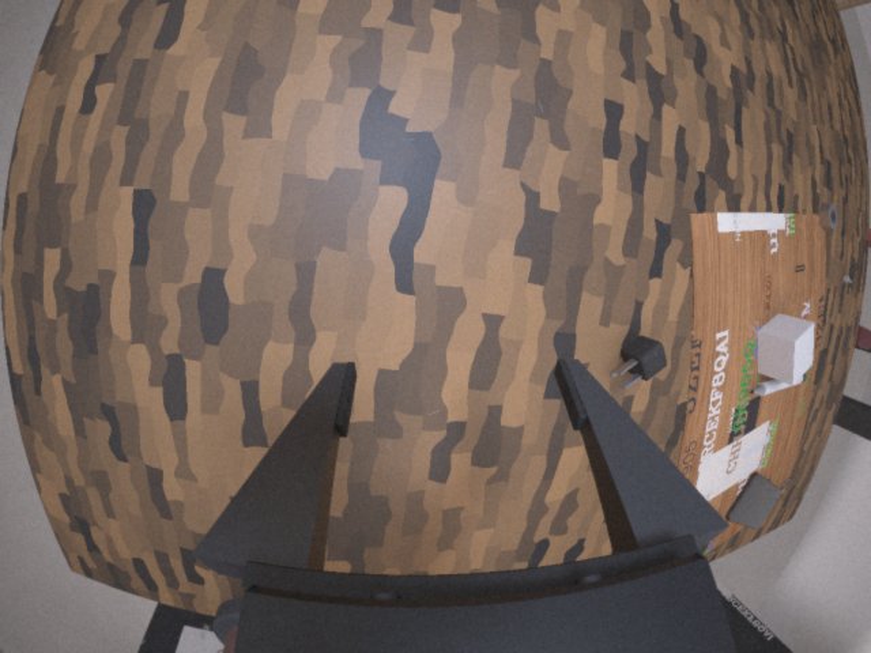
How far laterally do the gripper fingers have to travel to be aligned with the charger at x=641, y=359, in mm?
Right: 136 millimeters

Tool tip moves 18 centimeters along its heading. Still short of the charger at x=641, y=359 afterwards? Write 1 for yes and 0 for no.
0

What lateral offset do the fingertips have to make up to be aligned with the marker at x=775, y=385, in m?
Right: 0.368 meters

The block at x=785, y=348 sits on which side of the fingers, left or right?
Right

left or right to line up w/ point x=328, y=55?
Left

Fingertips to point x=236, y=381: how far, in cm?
Approximately 16.5 centimeters

